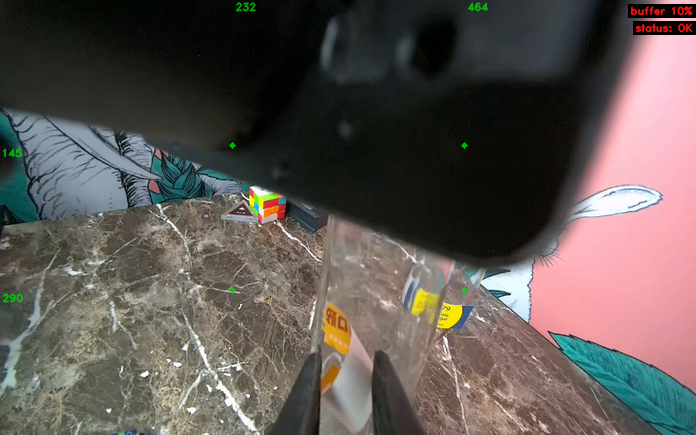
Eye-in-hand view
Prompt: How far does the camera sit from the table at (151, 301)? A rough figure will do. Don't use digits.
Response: thirty-four centimetres

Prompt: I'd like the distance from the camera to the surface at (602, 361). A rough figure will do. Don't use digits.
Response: forty-four centimetres

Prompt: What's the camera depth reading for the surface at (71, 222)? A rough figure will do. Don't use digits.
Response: forty centimetres

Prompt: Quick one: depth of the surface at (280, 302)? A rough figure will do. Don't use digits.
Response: thirty-eight centimetres

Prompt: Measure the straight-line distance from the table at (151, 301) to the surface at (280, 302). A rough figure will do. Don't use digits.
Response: seventeen centimetres

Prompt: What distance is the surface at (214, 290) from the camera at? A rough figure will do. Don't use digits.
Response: thirty-seven centimetres

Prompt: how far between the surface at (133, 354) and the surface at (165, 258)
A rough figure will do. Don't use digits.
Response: fifteen centimetres

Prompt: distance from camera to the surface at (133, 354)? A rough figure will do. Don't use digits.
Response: twenty-nine centimetres

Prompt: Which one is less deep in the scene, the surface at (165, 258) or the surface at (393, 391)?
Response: the surface at (393, 391)

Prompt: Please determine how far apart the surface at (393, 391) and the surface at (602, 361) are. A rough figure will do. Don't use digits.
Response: sixty-one centimetres

